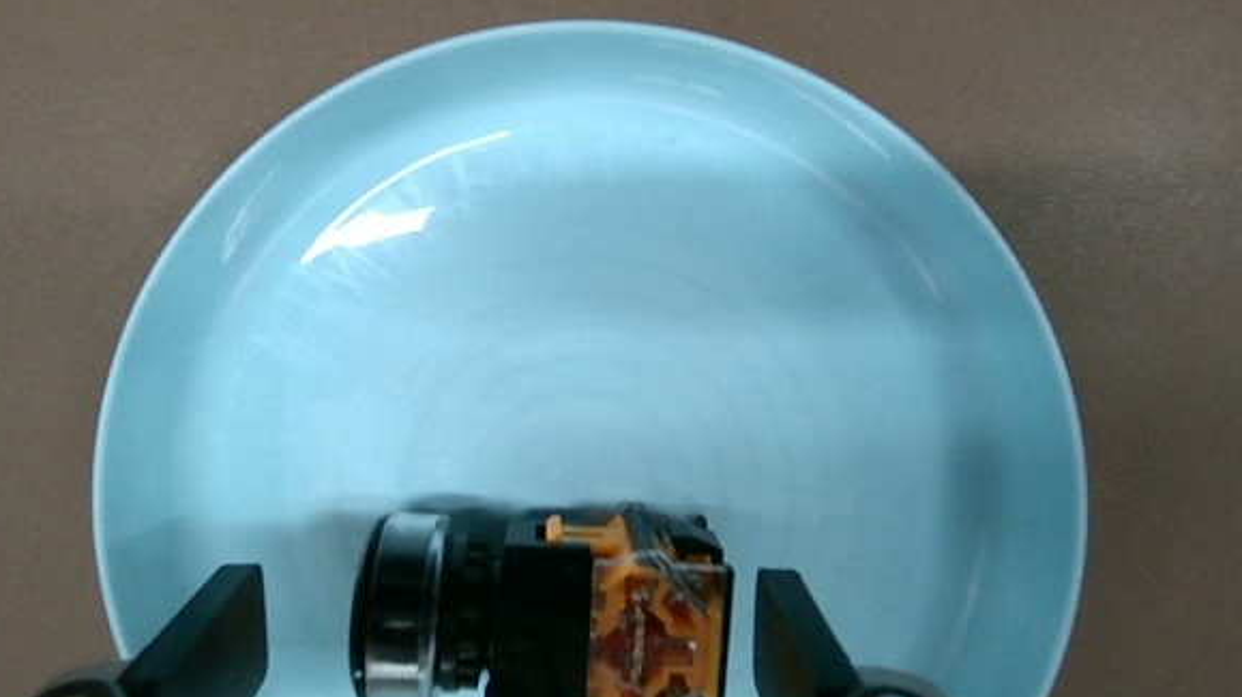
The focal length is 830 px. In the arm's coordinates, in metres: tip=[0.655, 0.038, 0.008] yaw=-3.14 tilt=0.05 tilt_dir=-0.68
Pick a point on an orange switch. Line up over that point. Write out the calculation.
Orange switch: at (545, 653)
Going straight down, the gripper lands at: (510, 615)
Offset right in the image ≈ 0.008 m
Offset up in the image ≈ 0.002 m
Image right, in the arm's axes = (cos(yaw), sin(yaw)) = (cos(-3.14), sin(-3.14)) = (-1.000, -0.002)
Image up, in the arm's axes = (-sin(yaw), cos(yaw)) = (0.002, -1.000)
Move = offset right × image right + offset up × image up = 0.008 × (-1.000, -0.002) + 0.002 × (0.002, -1.000) = (-0.008, -0.002) m
Target = tip + move = (0.655, 0.038) + (-0.008, -0.002) = (0.647, 0.036) m
Distance to move = √((-0.008)² + (-0.002)²) = 0.008 m
Already lined up (within 0.02 m)? 0.008 < 0.02, so yes
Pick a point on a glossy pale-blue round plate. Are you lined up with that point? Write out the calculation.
Glossy pale-blue round plate: at (578, 273)
Going straight down, the gripper lands at: (510, 615)
Offset right in the image ≈ 0.014 m
Offset up in the image ≈ 0.067 m
Image right, in the arm's axes = (cos(yaw), sin(yaw)) = (cos(-3.14), sin(-3.14)) = (-1.000, -0.002)
Image up, in the arm's axes = (-sin(yaw), cos(yaw)) = (0.002, -1.000)
Move = offset right × image right + offset up × image up = 0.014 × (-1.000, -0.002) + 0.067 × (0.002, -1.000) = (-0.014, -0.067) m
Target = tip + move = (0.655, 0.038) + (-0.014, -0.067) = (0.641, -0.029) m
Distance to move = √((-0.014)² + (-0.067)²) = 0.068 m
Lined up (within 0.02 m)? 0.068 ≥ 0.02, so no
